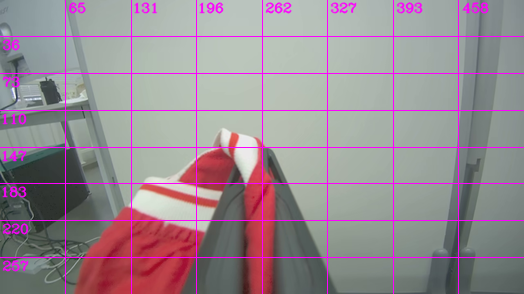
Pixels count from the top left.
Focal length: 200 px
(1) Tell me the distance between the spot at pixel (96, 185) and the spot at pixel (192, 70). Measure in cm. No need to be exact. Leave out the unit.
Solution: 190
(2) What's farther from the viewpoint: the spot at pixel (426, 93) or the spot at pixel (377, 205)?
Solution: spot at pixel (377, 205)
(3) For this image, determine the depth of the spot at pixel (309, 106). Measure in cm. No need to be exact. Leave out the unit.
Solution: 49
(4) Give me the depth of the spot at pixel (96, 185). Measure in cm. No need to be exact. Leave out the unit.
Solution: 176
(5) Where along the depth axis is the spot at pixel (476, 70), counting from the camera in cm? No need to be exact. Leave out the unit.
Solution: 43
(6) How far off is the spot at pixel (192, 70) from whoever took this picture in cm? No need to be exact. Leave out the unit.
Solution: 51
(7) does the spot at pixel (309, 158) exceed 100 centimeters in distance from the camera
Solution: no
